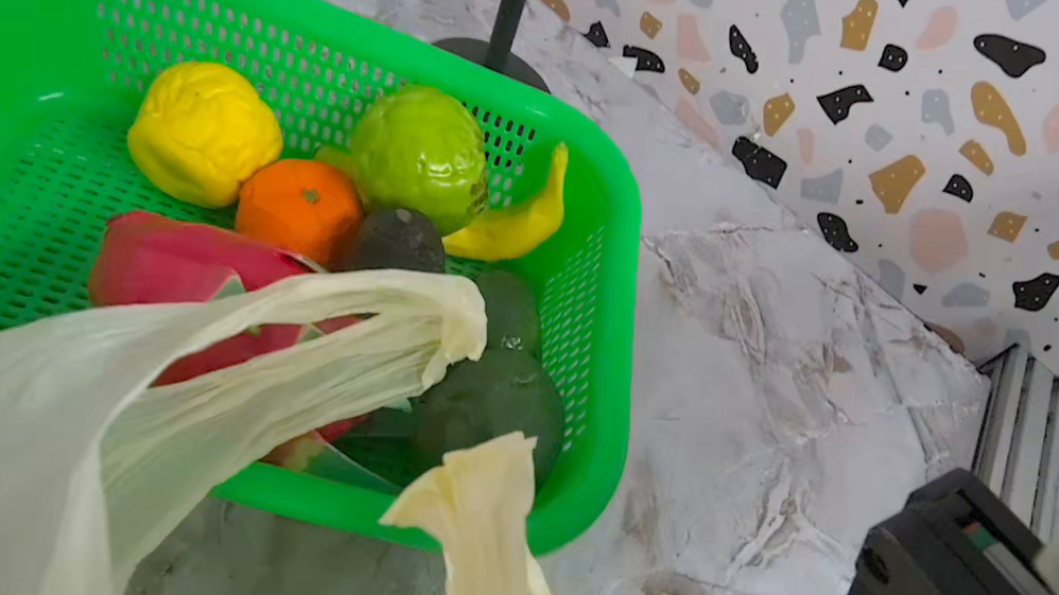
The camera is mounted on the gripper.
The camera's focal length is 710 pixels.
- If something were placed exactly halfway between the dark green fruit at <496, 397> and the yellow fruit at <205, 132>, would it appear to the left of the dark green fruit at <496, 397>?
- Yes
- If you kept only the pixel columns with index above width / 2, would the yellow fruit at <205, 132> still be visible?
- No
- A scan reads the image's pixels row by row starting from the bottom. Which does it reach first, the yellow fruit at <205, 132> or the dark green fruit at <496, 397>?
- The dark green fruit
